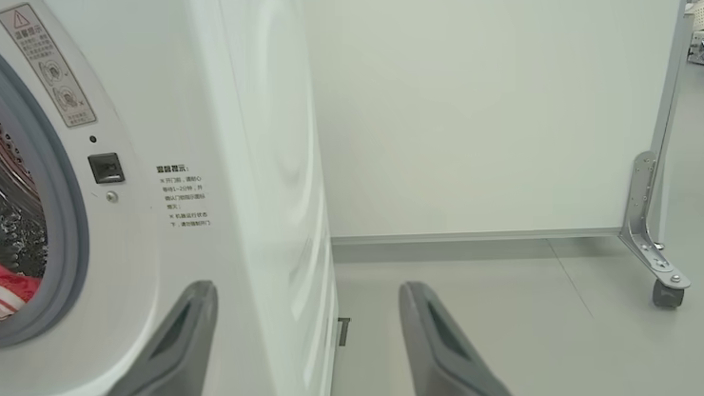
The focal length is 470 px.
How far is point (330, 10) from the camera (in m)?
0.774
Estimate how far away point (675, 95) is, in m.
0.749
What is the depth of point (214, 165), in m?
0.297
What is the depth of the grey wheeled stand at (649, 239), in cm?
82.1
